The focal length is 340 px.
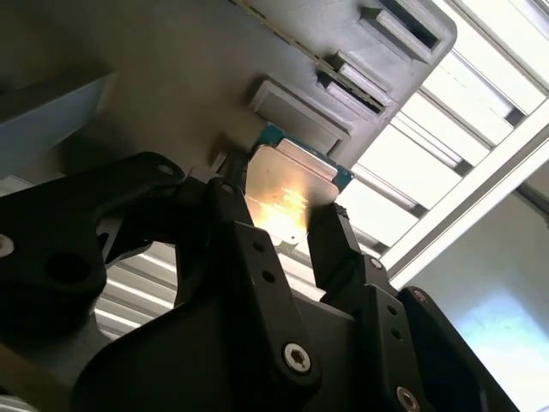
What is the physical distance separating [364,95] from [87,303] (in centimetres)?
14.9

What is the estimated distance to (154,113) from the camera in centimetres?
19.1

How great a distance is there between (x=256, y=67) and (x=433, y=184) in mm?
139

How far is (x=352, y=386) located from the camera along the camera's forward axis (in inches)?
2.81

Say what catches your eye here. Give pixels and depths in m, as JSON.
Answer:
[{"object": "cpu", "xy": [287, 193], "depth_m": 0.145}]

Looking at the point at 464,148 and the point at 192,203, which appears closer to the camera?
the point at 192,203

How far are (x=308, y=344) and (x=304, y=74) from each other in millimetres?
151

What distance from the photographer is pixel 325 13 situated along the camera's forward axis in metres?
0.166

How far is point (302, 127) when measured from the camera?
0.613ft

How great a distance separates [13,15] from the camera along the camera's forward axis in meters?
0.165

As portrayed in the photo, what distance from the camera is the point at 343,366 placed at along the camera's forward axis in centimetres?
7.5

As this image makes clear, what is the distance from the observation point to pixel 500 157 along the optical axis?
0.217 metres

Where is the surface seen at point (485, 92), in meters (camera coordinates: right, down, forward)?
(0.123, -0.066, 0.196)

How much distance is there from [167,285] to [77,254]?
0.219 m

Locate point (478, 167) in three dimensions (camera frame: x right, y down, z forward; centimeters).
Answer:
(13.4, -2.5, 22.1)

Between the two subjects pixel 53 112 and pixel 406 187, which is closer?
pixel 53 112

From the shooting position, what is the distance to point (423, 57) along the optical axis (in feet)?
0.514

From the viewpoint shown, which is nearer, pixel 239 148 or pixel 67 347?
pixel 67 347
